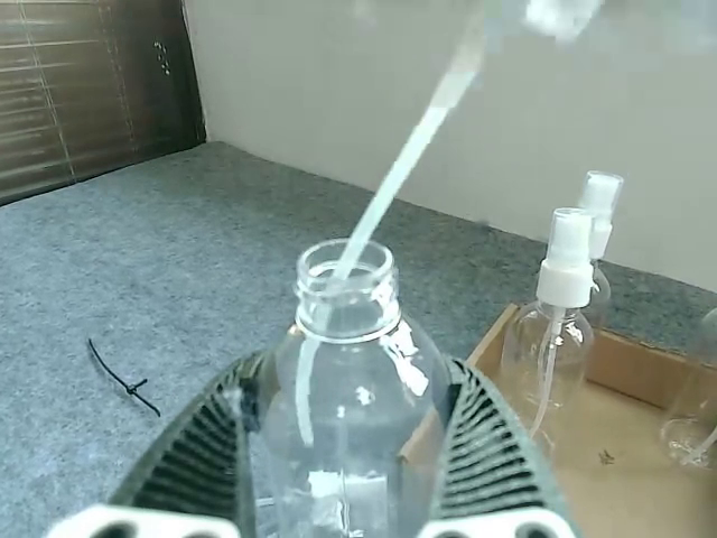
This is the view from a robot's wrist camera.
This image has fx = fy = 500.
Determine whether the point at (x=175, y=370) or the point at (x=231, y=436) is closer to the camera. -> Between the point at (x=231, y=436) and the point at (x=175, y=370), the nearer to the camera turns out to be the point at (x=231, y=436).
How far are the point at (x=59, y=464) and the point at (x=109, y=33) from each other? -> The Euclidean distance from the point at (x=59, y=464) to the point at (x=109, y=33) measures 53.6 centimeters.
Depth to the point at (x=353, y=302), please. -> Relative to the camera, the point at (x=353, y=302) sits at a depth of 10.2 centimeters.
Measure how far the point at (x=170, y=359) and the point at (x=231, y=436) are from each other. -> The vector from the point at (x=170, y=359) to the point at (x=231, y=436) has a length of 28.9 centimeters.
